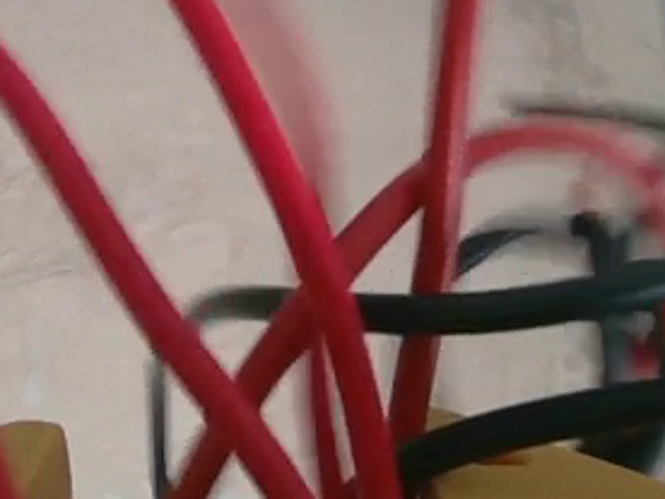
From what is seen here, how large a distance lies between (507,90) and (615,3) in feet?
0.529

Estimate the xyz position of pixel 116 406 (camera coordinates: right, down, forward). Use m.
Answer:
(-0.064, 0.046, 0.280)

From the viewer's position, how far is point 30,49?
25.6 cm

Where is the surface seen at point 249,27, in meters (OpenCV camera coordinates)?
(-0.029, -0.079, 0.329)

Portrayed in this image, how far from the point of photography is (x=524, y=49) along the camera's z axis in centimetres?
49.1

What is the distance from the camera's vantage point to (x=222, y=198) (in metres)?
0.316

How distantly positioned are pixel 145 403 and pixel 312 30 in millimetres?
155

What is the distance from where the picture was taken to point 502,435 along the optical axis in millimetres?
79

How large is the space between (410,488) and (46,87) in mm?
208

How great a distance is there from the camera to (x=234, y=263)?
0.320m

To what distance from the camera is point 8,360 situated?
0.251m

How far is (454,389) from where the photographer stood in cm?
42.5

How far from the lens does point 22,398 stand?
0.835 ft

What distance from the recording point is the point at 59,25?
26.4 centimetres

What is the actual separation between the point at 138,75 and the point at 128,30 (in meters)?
0.015

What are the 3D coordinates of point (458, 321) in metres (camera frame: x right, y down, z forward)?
(0.011, 0.006, 0.088)

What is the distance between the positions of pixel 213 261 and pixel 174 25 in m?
0.079
